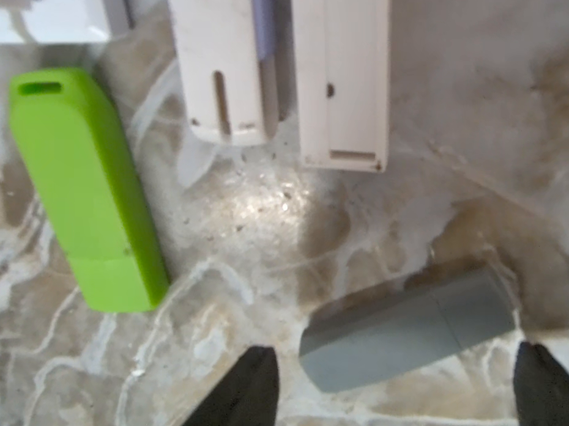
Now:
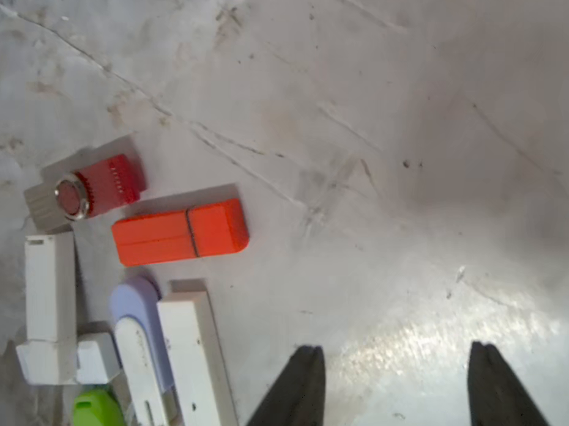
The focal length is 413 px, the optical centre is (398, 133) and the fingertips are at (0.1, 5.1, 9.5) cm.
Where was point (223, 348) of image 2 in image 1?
out of view
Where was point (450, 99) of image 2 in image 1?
out of view
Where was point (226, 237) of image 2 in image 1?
out of view
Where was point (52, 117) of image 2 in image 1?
out of view
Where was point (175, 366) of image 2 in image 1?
[301, 0]
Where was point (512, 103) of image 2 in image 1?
out of view
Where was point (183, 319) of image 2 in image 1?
out of view
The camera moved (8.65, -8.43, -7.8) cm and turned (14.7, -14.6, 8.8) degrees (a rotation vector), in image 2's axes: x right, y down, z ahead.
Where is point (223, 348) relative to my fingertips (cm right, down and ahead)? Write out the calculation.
In image 1: out of view, so can't triangulate
Estimated depth: about 15.9 cm
Right of the camera: about -6.8 cm
Down from the camera: about 7.7 cm
From the fingertips = (right, down, depth) - fingertips = (-6.8, 7.7, 15.9) - (0.1, 5.1, 9.5) = (-6.9, 2.6, 6.4) cm
Is that point where the fingertips would close? no
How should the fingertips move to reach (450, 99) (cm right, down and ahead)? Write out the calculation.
In image 1: out of view, so can't triangulate
Estimated depth: about 11.9 cm
Right of the camera = (x - centre x) * depth / focal length = (450 - 398) * 11.9 / 413 = 1.5 cm
Down from the camera = (y - centre y) * depth / focal length = (99 - 133) * 11.9 / 413 = -1.0 cm
From the fingertips = (right, down, depth) - fingertips = (1.5, -1.0, 11.9) - (0.1, 5.1, 9.5) = (1.4, -6.1, 2.4) cm
Is that point where the fingertips would close? no
